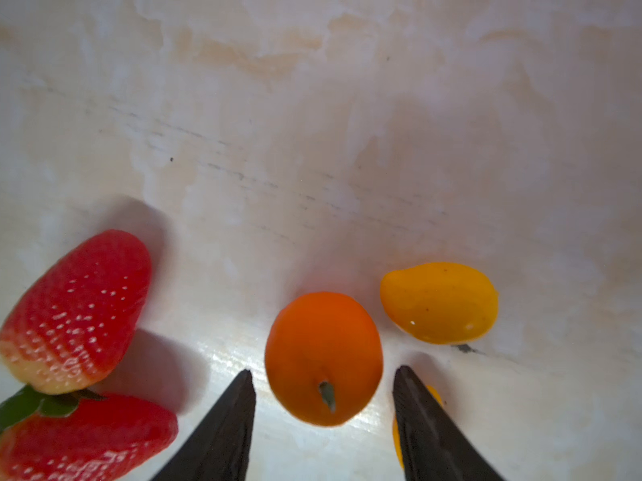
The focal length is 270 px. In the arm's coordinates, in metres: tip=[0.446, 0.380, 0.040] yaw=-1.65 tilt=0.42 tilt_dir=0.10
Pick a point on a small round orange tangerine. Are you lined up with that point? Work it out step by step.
Small round orange tangerine: pixel (323, 345)
Where the gripper would land: (327, 386)
Offset right in the picture ≈ 0.000 m
Offset up in the picture ≈ 0.018 m
Picture right, in the arm's axes = (cos(yaw), sin(yaw)) = (cos(-1.65), sin(-1.65)) = (-0.079, -0.997)
Picture up, in the arm's axes = (-sin(yaw), cos(yaw)) = (0.997, -0.079)
Move = offset right × picture right + offset up × picture up = 0.000 × (-0.079, -0.997) + 0.018 × (0.997, -0.079) = (0.018, -0.001) m
New position = tip + move = (0.446, 0.380) + (0.018, -0.001) = (0.464, 0.379) m
Distance to move = √(0.018² + (-0.001)²) = 0.018 m
Lined up (within 0.02 m)? 0.018 < 0.02, so yes
